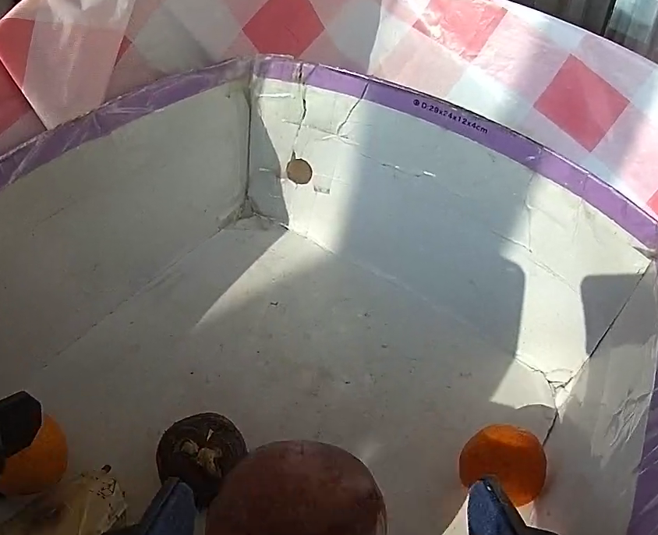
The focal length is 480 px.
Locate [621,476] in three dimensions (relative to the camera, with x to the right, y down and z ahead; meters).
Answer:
(0.086, 0.056, 0.111)

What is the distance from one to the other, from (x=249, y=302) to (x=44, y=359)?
0.125m

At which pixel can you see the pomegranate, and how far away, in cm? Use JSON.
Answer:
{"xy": [296, 530], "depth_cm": 12.3}

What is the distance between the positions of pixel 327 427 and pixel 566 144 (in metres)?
0.281

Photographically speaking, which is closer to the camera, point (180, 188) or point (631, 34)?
point (180, 188)

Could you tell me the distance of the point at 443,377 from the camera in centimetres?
24.9

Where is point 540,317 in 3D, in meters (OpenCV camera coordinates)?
(0.114, 0.023, 0.242)

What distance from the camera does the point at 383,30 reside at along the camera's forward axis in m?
0.362

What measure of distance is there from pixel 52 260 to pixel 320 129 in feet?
0.542

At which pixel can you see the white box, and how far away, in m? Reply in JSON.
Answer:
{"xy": [655, 394], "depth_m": 0.121}

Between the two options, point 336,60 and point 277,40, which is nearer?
point 277,40

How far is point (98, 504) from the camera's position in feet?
0.499

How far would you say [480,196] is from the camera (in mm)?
240

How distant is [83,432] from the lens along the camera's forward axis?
0.676 ft

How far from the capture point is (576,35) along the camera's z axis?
299 millimetres

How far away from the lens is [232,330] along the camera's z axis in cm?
26.2

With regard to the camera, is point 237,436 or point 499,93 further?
point 499,93

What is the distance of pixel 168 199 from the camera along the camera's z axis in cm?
27.1

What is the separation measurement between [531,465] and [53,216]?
24.9 centimetres
